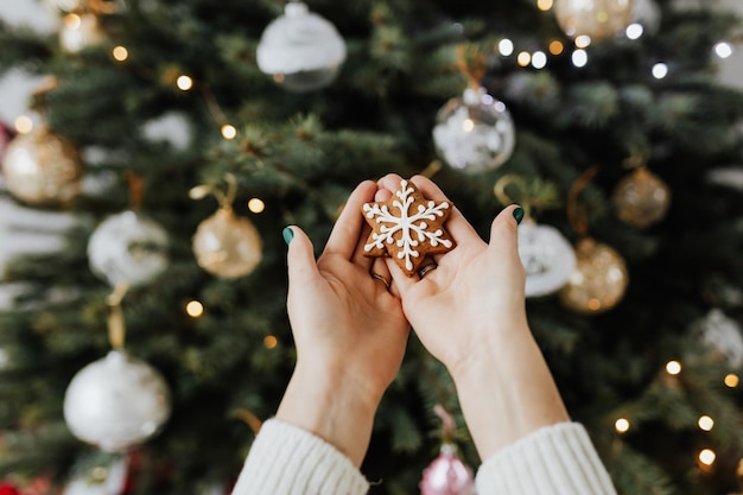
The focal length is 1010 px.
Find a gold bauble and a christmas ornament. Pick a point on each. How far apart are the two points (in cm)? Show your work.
Gold bauble: pixel (595, 279), depth ≈ 86.2 cm
Christmas ornament: pixel (116, 403), depth ≈ 80.5 cm
Difference across the image ≈ 40.6 cm
Depth difference = 86.2 - 80.5 = 5.7 cm
Distance = sqrt(difference across the image^2 + depth difference^2) = sqrt(40.6^2 + 5.7^2) = 41.0 cm
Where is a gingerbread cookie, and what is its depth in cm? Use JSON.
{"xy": [407, 228], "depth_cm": 65.7}
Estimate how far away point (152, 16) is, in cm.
86.5
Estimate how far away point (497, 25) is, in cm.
95.5
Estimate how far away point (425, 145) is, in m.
0.921
